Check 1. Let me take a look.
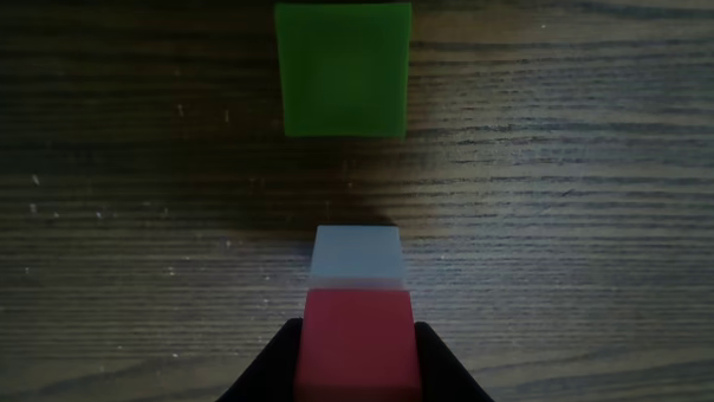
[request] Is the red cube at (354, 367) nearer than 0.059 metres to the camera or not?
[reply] no
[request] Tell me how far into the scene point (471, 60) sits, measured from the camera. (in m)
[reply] 0.101 metres
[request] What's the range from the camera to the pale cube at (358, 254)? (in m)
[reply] 0.110 metres
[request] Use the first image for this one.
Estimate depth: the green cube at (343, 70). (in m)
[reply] 0.078 metres
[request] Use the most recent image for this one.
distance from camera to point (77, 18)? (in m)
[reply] 0.096 metres
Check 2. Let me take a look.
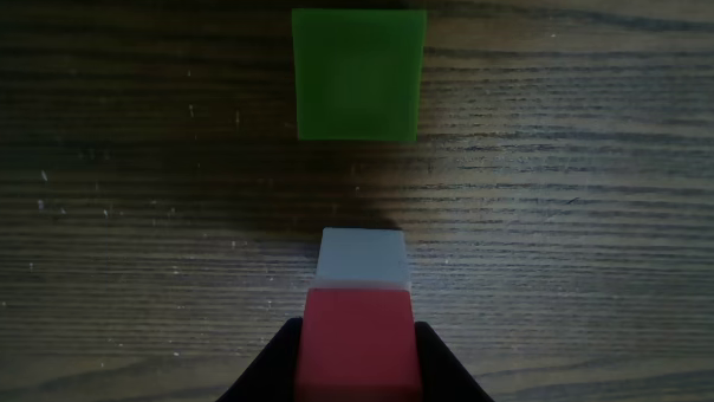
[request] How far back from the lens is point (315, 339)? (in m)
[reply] 0.083 metres
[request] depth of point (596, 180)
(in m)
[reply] 0.116 metres
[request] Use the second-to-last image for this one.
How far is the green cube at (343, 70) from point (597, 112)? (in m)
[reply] 0.076 metres
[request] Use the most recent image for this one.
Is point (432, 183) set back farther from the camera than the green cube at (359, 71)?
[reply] yes
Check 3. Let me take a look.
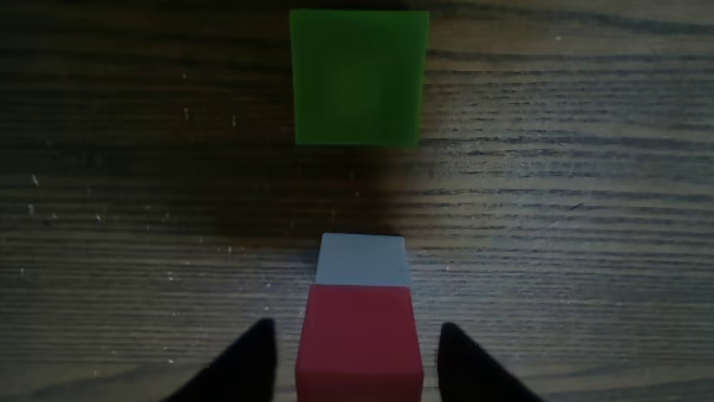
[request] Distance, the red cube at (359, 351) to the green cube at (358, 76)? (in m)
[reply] 0.056 metres
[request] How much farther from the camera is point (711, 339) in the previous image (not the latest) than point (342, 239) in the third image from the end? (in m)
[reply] 0.029 metres
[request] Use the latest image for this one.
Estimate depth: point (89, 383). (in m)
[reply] 0.153 metres
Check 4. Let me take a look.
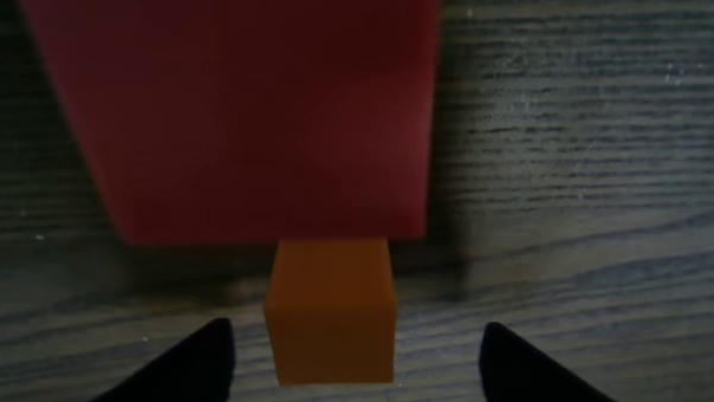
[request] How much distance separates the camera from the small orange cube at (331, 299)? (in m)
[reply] 0.072 metres
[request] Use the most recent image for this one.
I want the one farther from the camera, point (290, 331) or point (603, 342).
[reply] point (603, 342)
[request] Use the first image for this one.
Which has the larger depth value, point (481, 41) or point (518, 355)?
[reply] point (518, 355)
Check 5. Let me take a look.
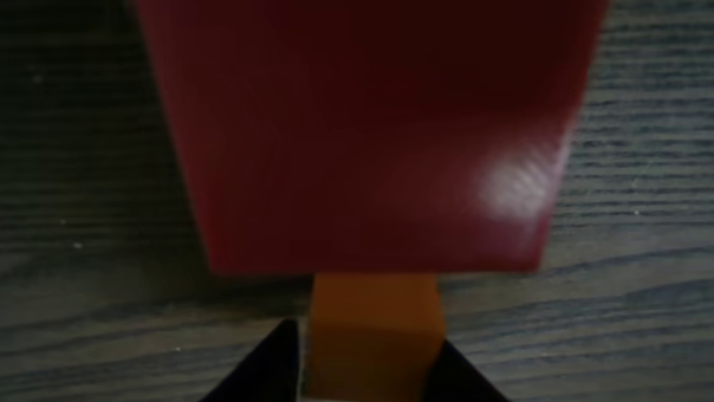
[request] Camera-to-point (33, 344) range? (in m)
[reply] 0.112 metres
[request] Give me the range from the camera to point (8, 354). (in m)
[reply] 0.115 metres
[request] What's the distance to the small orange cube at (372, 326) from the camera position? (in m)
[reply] 0.075 metres
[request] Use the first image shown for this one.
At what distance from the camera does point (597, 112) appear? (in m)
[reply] 0.108 metres
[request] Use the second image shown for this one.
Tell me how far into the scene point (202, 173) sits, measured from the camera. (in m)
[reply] 0.116 metres
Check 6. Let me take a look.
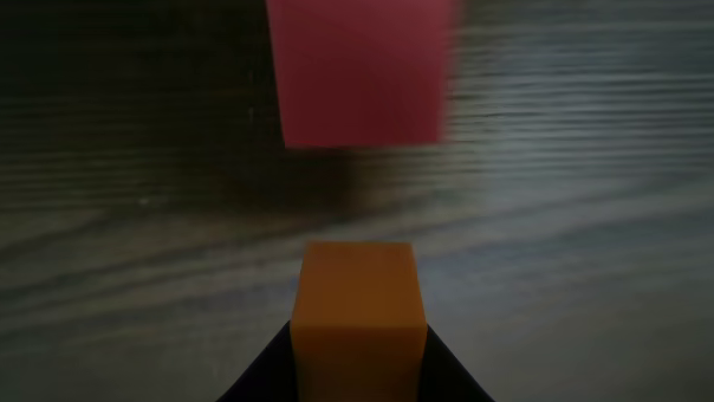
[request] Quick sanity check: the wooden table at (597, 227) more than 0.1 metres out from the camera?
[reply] yes
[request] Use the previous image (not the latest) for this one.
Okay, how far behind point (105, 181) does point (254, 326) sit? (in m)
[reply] 0.023 metres
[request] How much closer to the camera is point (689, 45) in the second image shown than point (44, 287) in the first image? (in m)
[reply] 0.035 metres
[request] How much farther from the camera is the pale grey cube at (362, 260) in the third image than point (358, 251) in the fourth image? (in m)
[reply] 0.027 metres
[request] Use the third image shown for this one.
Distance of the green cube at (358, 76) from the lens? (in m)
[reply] 0.077 metres
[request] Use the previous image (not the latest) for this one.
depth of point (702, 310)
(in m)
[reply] 0.103 metres
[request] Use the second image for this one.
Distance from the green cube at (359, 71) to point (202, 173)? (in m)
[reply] 0.063 metres
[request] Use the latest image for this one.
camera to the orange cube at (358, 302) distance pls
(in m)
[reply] 0.082 metres
